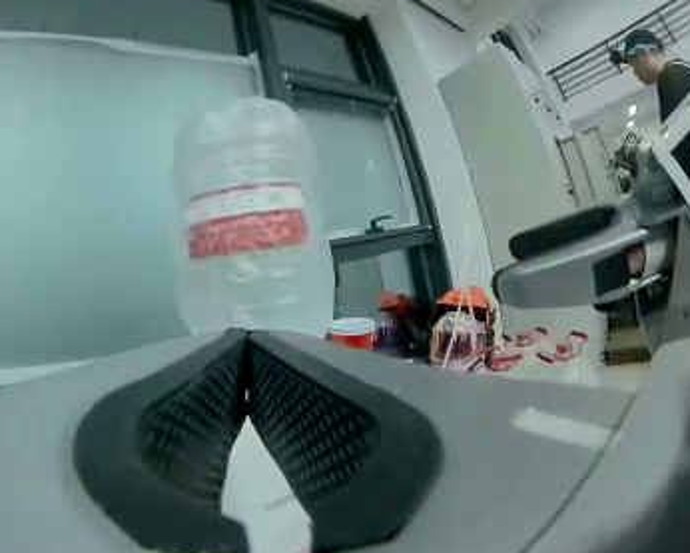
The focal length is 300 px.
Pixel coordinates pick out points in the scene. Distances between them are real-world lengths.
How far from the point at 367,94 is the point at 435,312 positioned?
1284mm

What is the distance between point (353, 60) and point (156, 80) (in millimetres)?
1433

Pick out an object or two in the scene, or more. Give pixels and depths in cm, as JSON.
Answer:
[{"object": "bottle", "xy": [250, 214], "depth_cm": 45.3}]

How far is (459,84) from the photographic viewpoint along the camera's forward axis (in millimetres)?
1443

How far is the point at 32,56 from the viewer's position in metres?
0.524

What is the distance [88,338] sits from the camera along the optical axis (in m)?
0.758

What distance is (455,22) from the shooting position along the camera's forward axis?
7.116 feet

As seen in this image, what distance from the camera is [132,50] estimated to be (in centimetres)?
80.5

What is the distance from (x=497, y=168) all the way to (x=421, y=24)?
51.99 inches

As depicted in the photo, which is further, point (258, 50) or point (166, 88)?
point (258, 50)

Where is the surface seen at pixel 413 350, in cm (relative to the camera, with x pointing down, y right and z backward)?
(39.0, 36.5, -171.0)

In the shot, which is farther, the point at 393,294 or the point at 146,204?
the point at 393,294

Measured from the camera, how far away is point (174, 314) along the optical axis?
3.164 feet

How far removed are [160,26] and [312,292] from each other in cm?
145.7

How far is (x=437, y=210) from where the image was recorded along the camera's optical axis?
1701 mm

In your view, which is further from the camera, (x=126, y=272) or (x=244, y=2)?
(x=244, y=2)

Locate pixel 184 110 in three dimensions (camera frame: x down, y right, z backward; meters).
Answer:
(-0.677, -0.643, -0.992)

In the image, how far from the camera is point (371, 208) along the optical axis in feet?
5.433
